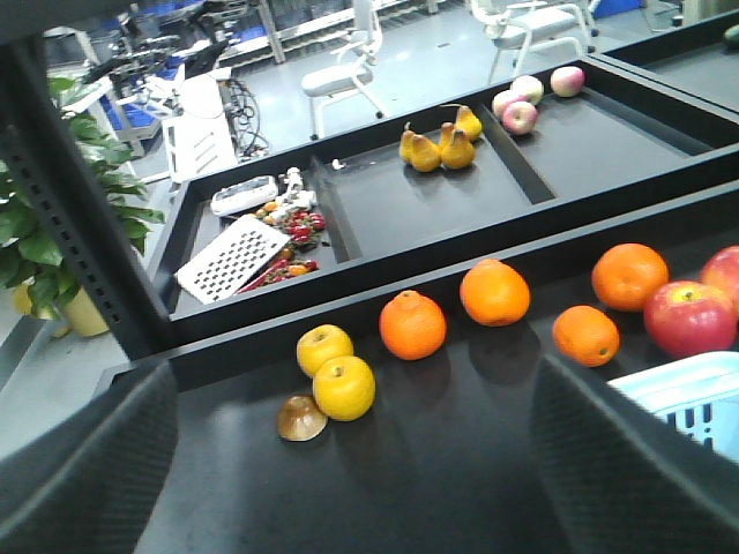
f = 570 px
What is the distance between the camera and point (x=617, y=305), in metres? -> 0.760
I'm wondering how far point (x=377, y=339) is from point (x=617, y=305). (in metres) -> 0.337
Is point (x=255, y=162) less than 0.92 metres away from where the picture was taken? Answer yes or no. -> no
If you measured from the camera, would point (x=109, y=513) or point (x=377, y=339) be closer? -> point (x=109, y=513)
